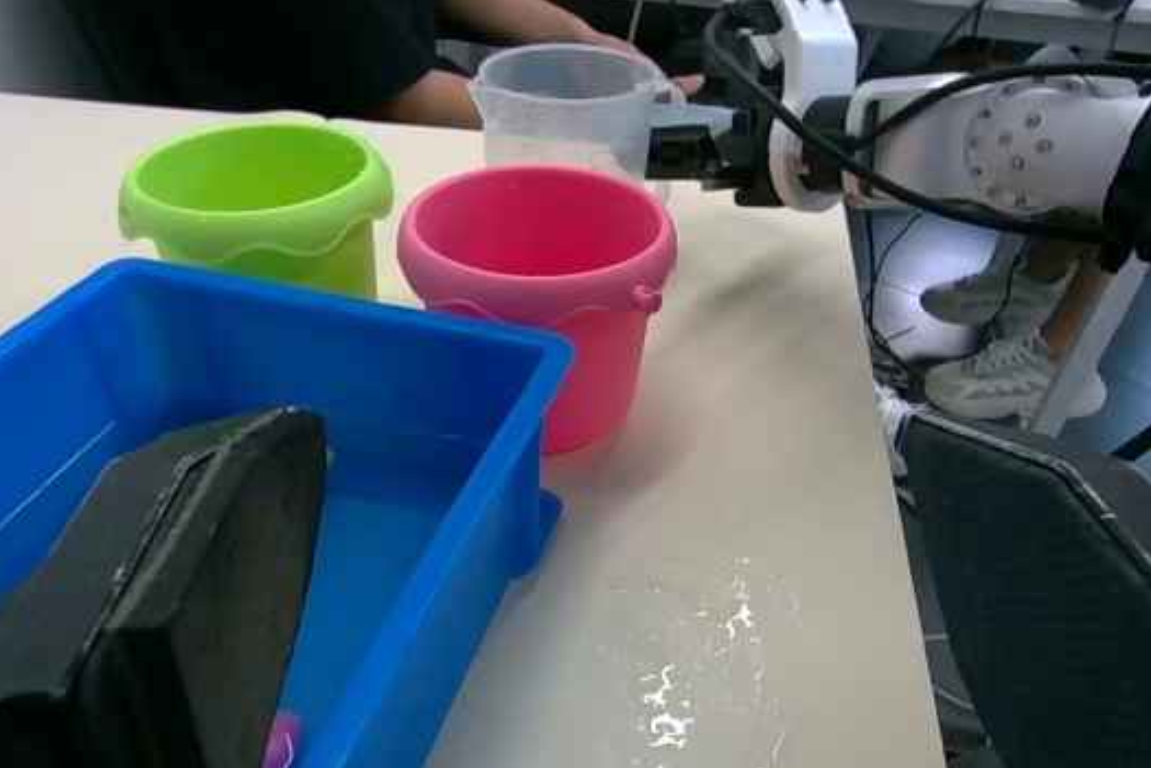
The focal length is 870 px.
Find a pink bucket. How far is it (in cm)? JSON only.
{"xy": [564, 251], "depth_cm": 39.4}
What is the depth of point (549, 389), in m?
0.282
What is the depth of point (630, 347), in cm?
35.0
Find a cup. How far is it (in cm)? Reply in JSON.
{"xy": [266, 181], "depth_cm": 42.3}
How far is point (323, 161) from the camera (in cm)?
41.8
